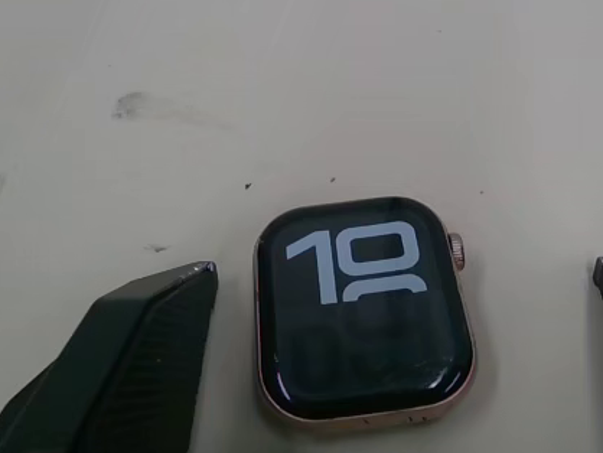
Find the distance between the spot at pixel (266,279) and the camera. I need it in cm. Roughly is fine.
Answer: 10 centimeters or so.
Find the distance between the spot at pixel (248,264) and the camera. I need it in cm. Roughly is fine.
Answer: 11 centimeters or so.
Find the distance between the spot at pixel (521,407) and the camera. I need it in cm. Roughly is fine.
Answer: 9 centimeters or so.
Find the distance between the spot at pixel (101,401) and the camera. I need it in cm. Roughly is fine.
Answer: 6 centimeters or so.
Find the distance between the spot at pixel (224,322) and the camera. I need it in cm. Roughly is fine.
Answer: 11 centimeters or so.
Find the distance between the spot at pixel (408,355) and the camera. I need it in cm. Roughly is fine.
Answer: 9 centimeters or so.
